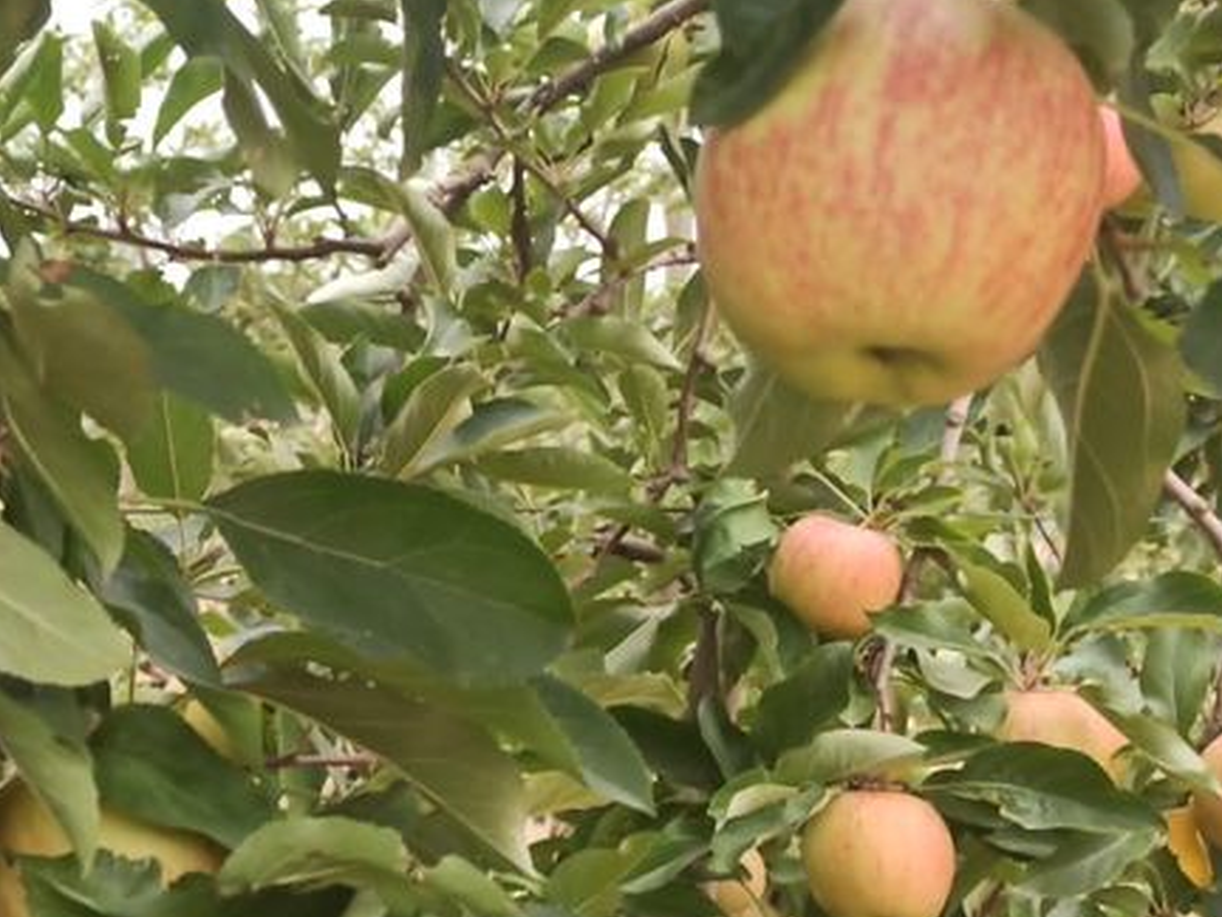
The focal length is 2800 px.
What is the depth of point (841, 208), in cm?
48.4
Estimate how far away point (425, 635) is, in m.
0.584
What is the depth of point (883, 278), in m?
0.482
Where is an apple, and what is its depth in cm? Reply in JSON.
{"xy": [903, 202], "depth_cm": 47.4}
